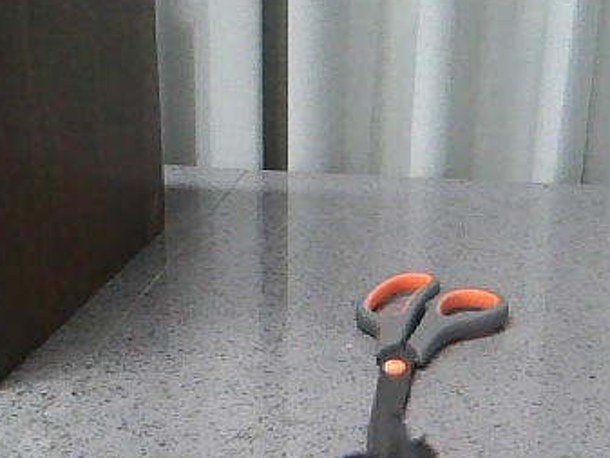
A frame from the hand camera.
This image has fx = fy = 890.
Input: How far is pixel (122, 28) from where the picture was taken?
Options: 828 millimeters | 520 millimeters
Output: 520 millimeters
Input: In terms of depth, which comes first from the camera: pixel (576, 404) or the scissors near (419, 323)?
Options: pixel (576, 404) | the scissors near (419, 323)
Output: pixel (576, 404)
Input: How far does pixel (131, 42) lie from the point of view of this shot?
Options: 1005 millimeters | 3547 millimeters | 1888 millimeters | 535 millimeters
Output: 535 millimeters
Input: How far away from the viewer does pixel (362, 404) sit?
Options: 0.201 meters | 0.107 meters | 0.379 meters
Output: 0.379 meters
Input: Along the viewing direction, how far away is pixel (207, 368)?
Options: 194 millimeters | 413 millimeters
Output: 413 millimeters
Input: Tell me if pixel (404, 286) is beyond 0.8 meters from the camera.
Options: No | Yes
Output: No
